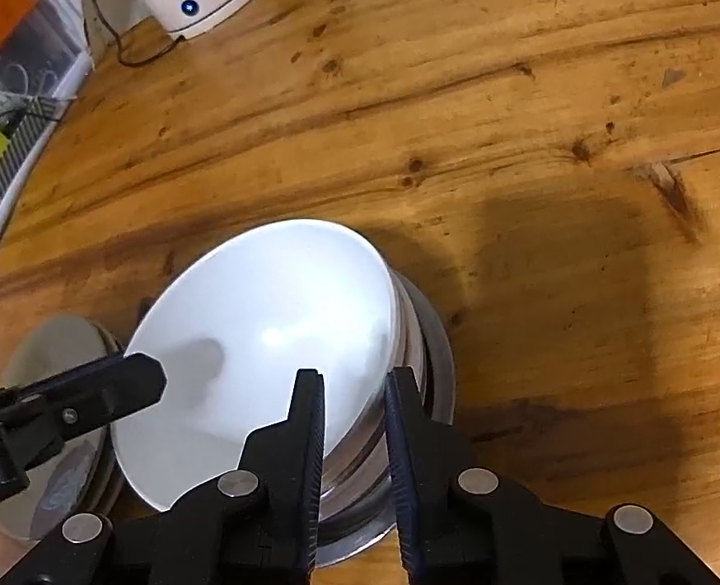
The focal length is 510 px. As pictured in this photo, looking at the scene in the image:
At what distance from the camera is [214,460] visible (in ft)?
0.54

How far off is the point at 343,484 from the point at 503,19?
0.31m

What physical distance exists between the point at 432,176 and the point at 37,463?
225 mm

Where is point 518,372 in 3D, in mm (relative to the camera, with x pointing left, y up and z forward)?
(-64, -33, 196)

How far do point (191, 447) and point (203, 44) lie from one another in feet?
1.54

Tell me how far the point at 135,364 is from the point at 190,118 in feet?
1.03

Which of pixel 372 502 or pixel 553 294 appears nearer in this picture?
pixel 372 502

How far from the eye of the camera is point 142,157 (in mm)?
415

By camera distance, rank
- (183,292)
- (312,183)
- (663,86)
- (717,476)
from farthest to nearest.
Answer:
(312,183)
(663,86)
(183,292)
(717,476)

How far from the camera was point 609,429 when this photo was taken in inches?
6.67

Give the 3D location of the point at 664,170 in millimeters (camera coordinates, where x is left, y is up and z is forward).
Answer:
(-145, 55, 204)

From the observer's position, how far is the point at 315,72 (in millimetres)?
361

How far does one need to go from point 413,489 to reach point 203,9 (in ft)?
1.85

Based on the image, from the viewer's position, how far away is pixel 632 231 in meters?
0.20

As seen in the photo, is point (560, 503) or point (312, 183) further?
point (312, 183)

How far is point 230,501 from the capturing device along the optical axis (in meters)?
0.08

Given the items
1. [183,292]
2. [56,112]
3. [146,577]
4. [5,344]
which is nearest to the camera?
[146,577]

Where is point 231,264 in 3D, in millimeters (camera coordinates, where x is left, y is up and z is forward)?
(49, 10, 191)

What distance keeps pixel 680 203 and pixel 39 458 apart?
262 millimetres

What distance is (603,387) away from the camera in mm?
178

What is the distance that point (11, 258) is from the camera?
45.9 cm

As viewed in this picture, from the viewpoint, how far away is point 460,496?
3.04 inches

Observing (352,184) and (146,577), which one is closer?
(146,577)
